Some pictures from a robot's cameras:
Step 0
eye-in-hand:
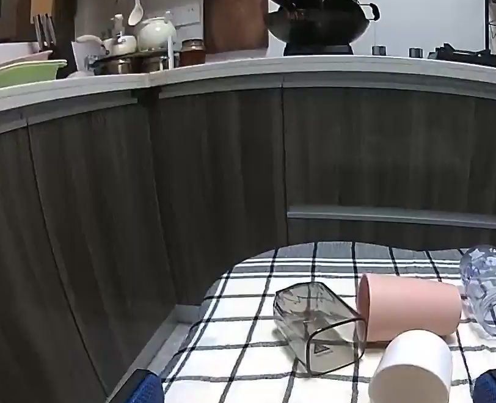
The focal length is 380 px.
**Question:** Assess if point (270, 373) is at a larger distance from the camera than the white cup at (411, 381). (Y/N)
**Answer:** Y

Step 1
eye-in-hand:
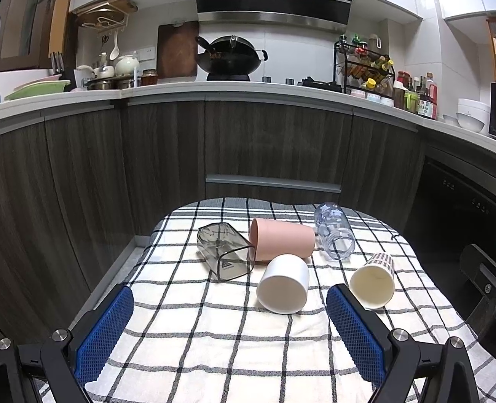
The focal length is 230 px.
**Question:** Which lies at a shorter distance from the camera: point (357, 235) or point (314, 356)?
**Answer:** point (314, 356)

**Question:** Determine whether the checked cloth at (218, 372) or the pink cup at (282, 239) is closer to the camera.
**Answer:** checked cloth

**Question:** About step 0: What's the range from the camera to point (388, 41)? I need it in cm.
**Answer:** 127.5

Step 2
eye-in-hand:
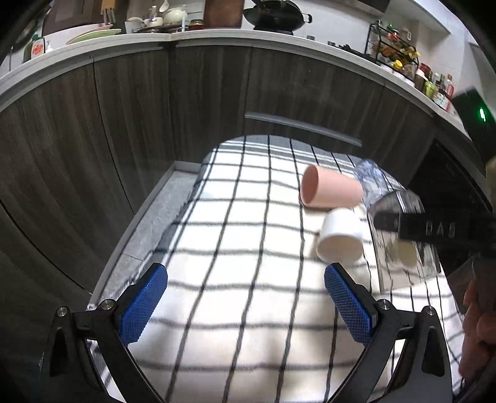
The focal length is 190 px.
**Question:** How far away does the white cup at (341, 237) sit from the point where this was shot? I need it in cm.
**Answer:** 21.7

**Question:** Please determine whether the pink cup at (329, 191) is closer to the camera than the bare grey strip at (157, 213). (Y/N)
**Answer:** Y

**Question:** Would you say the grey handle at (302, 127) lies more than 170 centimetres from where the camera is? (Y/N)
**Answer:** N

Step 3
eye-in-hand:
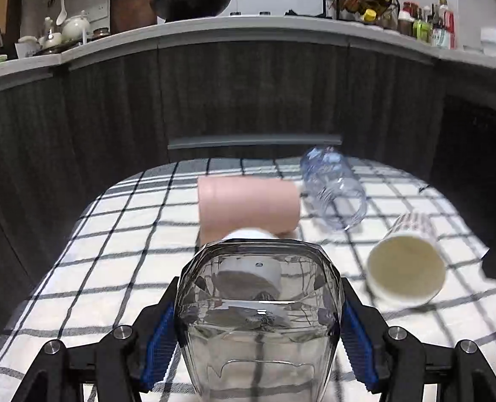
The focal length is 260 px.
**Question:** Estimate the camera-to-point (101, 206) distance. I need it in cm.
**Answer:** 36.8

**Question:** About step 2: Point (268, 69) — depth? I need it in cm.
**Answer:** 62.3

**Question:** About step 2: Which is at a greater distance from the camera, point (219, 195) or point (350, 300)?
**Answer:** point (219, 195)

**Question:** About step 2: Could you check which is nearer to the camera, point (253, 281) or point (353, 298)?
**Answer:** point (353, 298)

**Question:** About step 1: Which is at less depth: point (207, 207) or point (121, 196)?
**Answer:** point (207, 207)

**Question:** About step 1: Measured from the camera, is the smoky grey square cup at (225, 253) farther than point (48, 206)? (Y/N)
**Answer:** N

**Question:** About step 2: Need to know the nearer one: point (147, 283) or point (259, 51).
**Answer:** point (147, 283)

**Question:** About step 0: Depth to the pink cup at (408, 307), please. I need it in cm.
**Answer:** 33.7

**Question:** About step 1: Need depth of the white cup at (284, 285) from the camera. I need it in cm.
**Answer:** 27.5

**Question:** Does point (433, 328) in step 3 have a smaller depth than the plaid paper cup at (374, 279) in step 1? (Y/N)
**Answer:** Y

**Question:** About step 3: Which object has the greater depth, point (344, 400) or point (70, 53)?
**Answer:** point (70, 53)

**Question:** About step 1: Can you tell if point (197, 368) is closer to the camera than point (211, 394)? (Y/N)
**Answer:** N

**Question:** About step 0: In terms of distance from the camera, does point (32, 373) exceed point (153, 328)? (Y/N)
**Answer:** N

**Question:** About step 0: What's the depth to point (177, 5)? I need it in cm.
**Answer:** 143.7

